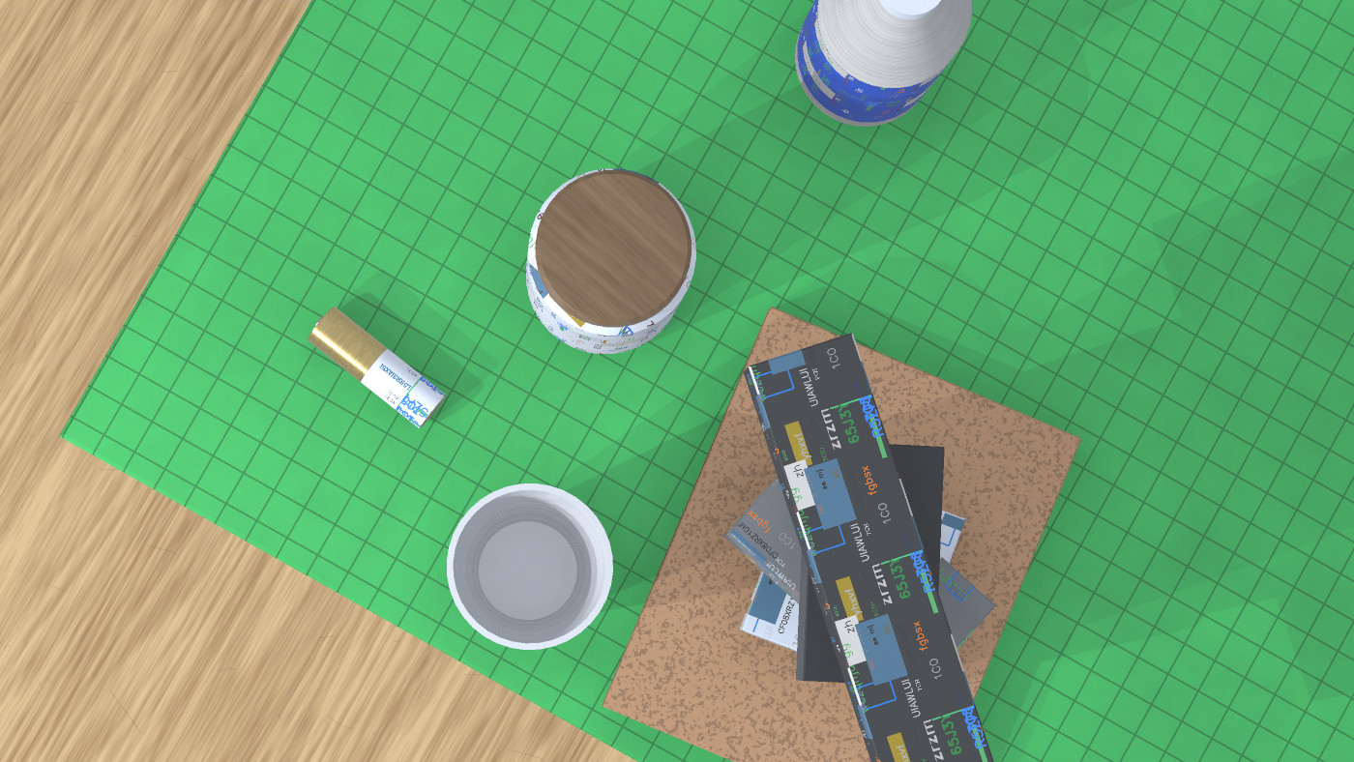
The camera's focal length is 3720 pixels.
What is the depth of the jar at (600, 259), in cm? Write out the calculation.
Actual span ≈ 7.6 cm
Opposite edges: (528, 247), (693, 275)
Span in pixels = sqrt((693 - 528)^2 + (275 - 247)^2) = 167 px
Distance = focal length * actual span / span in pixels = 3720 * 7.6 / 167 = 169.3 cm
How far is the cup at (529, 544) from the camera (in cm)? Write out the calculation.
Actual span ≈ 7.7 cm
Opposite edges: (529, 483), (529, 649)
Span in pixels = 649 - 483 = 166 px
Distance = focal length * actual span / span in pixels = 3720 * 7.7 / 166 = 172.6 cm
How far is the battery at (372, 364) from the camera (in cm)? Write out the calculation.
Actual span ≈ 7.1 cm
Opposite edges: (318, 321), (433, 412)
Span in pixels = sqrt((433 - 318)^2 + (412 - 321)^2) = 147 px
Distance = focal length * actual span / span in pixels = 3720 * 7.1 / 147 = 179.7 cm
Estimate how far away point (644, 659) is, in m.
1.80
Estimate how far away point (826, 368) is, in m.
1.66
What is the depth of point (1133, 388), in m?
1.84
